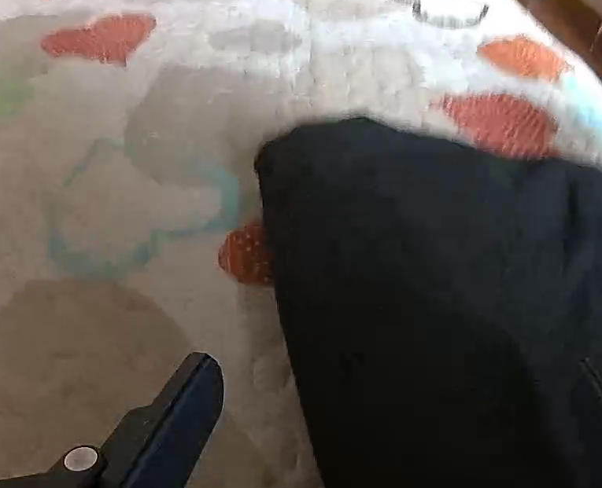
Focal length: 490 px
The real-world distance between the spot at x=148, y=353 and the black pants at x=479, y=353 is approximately 11.3 cm.
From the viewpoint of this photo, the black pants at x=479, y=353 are 13.0 cm away.
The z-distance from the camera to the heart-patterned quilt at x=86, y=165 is 22.8 cm.
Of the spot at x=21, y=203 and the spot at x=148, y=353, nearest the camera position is the spot at x=148, y=353.
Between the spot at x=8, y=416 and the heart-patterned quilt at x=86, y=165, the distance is 13.0 cm.
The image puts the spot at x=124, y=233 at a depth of 20.2 cm.
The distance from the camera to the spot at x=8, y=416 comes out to 14.2 cm.
